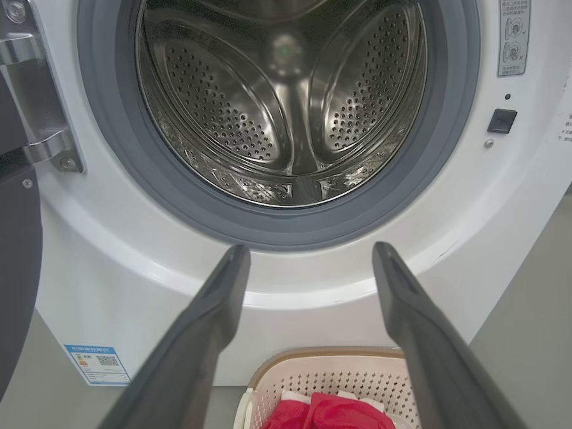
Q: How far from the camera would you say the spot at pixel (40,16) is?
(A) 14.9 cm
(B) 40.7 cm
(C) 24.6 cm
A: (C)
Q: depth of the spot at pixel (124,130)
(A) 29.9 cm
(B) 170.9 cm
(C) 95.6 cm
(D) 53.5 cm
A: (A)
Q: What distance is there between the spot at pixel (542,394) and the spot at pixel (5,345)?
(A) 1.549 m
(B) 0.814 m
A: (B)
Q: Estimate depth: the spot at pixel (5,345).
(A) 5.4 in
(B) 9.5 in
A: (B)
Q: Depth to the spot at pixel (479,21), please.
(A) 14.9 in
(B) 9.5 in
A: (B)
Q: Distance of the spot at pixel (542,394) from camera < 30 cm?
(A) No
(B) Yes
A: (A)
